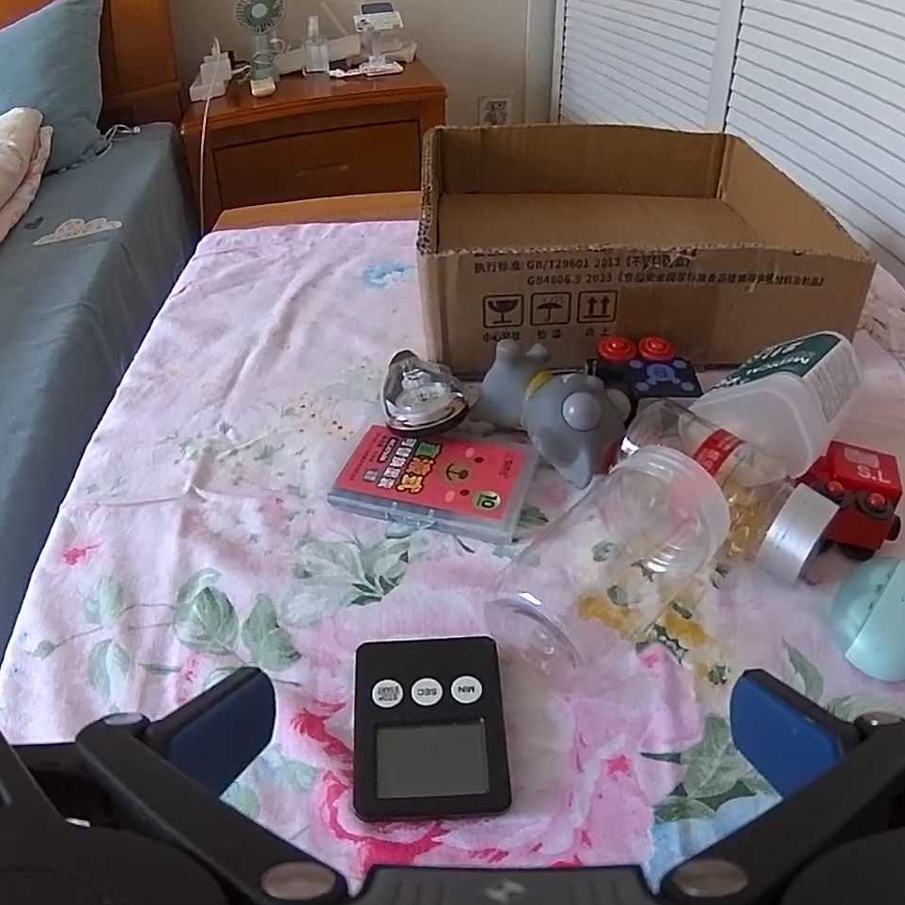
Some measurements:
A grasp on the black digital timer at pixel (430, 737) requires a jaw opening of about 5.2 centimeters.
